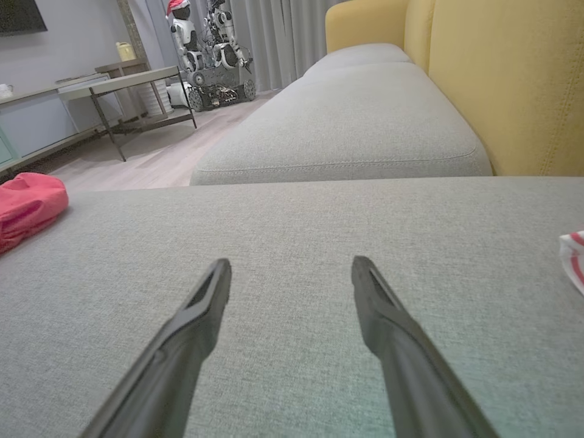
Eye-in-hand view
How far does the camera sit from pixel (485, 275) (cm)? Depth: 18.1 centimetres.
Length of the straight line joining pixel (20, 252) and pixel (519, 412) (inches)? About 17.1 inches, straight-line.
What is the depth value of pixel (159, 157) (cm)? Roughly 191.3 centimetres.
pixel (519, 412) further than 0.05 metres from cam yes
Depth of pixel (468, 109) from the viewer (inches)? That's 26.0 inches.
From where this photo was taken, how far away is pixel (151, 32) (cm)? The camera is 340.1 centimetres from pixel (151, 32).
